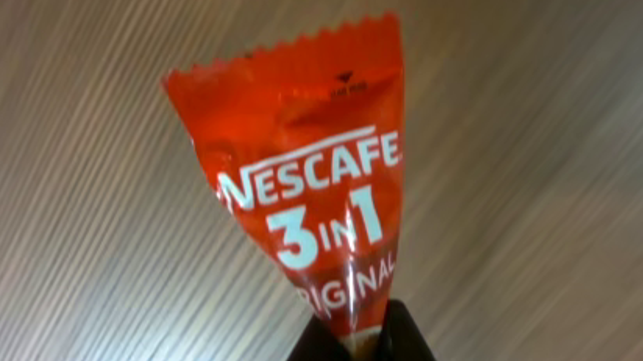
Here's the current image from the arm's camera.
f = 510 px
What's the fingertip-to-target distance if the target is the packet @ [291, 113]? 1.8 inches
